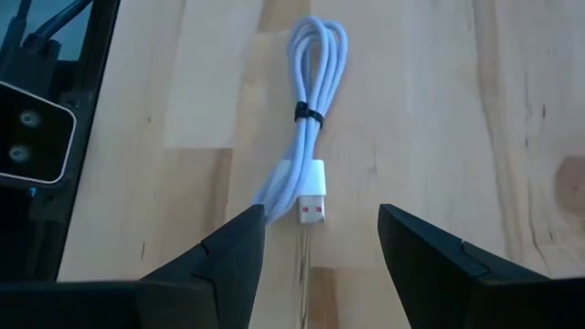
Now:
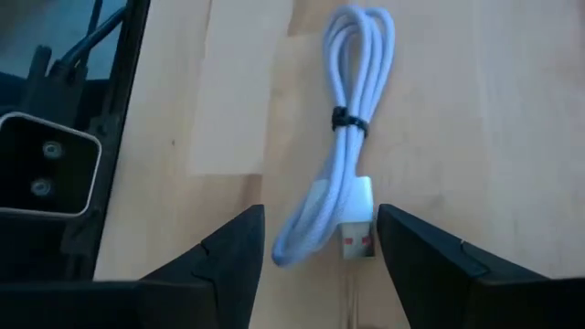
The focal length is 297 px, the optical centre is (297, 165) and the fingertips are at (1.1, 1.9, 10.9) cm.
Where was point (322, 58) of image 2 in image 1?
[287, 58]
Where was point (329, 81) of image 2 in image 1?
[293, 80]
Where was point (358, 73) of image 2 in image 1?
[317, 76]
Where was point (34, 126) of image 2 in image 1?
[12, 94]
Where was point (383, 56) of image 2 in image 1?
[337, 63]
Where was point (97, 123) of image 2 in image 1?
[68, 99]
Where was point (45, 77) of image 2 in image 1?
[20, 48]
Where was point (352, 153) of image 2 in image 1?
[310, 140]
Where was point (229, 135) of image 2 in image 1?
[203, 115]
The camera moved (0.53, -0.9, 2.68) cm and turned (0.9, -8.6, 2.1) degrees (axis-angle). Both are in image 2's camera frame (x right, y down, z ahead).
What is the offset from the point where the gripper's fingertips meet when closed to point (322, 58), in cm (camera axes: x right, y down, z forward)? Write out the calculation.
In image 1: (287, 58)
Lens distortion: small
With the camera's turn undone = (287, 58) rotated by (-0.9, 8.6, -2.1) degrees = (328, 62)
Parallax in x = 328 - 322 = 6 px, too small to triangulate
Depth ≈ 13.9 cm
Right of the camera = (x - centre x) * depth / focal length = (322 - 297) * 13.9 / 297 = 1.2 cm
Down from the camera = (y - centre y) * depth / focal length = (58 - 165) * 13.9 / 297 = -5.0 cm
From the fingertips = (right, down, depth) - fingertips = (1.2, -5.0, 13.9) - (1.1, 1.9, 10.9) = (0.1, -6.9, 3.0) cm
Between the fingers? no
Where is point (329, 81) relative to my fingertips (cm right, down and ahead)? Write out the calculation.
In image 1: (293, 80)
Lens distortion: small
With the camera's turn undone = (293, 80) rotated by (-0.9, 8.6, -2.1) degrees = (335, 84)
Parallax in x = 335 - 329 = 6 px, too small to triangulate
Depth ≈ 12.2 cm
Right of the camera = (x - centre x) * depth / focal length = (329 - 297) * 12.2 / 297 = 1.3 cm
Down from the camera = (y - centre y) * depth / focal length = (81 - 165) * 12.2 / 297 = -3.5 cm
From the fingertips = (right, down, depth) - fingertips = (1.3, -3.5, 12.2) - (1.1, 1.9, 10.9) = (0.2, -5.4, 1.3) cm
Between the fingers? no
